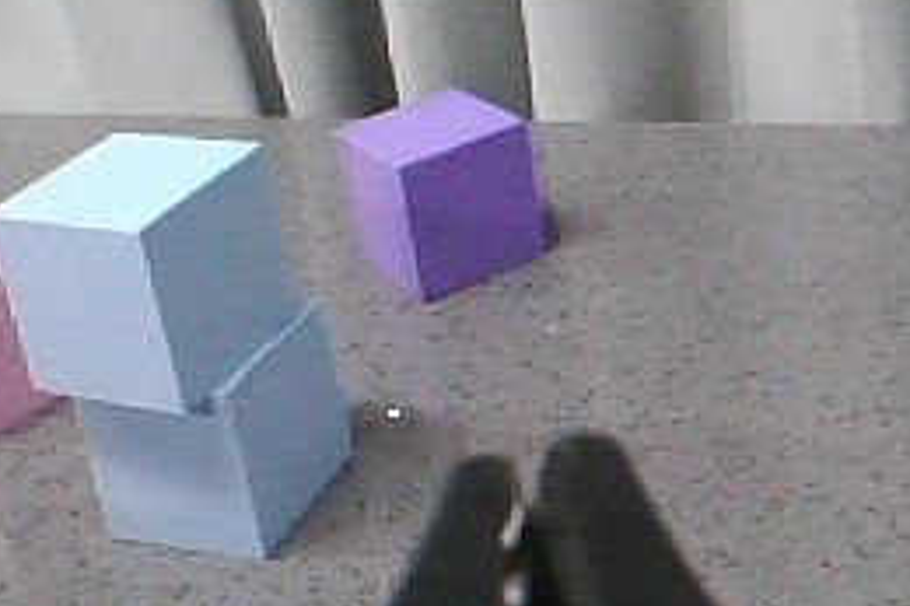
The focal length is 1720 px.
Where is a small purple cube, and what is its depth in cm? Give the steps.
Location: (442, 173)
Opposite edges: (417, 102), (476, 278)
Size in pixels = sqrt((476 - 417)^2 + (278 - 102)^2) = 186 px
Actual size ≈ 7.7 cm
Distance = focal length * actual size / size in pixels = 1720 * 7.7 / 186 = 71.2 cm
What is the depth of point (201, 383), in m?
0.515
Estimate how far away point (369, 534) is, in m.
0.544
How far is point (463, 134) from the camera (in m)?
0.686
